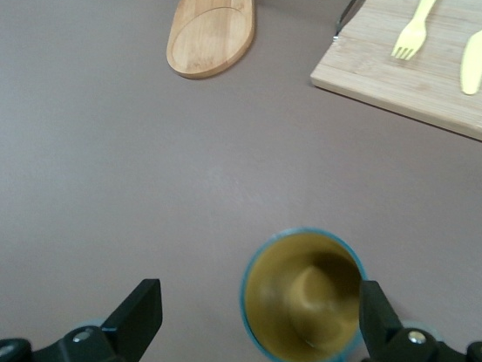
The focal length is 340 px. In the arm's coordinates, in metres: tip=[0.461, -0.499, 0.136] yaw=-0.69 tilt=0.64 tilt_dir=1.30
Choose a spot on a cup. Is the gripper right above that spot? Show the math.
Cup: at (301, 298)
Where the gripper would land: (316, 318)
Error right in the image ~ -0.011 m
Error up in the image ~ 0.015 m
Image right, in the arm's axes = (cos(yaw), sin(yaw)) = (cos(-0.69), sin(-0.69)) = (0.771, -0.637)
Image up, in the arm's axes = (-sin(yaw), cos(yaw)) = (0.637, 0.771)
Move = error right * image right + error up * image up = -0.011 * (0.771, -0.637) + 0.015 * (0.637, 0.771) = (0.001, 0.019) m
New position = tip + move = (0.461, -0.499) + (0.001, 0.019) = (0.462, -0.480) m
Length of the move = sqrt(0.001**2 + 0.019**2) = 0.019 m
Lined up (within 0.02 m)? 0.019 < 0.02, so yes
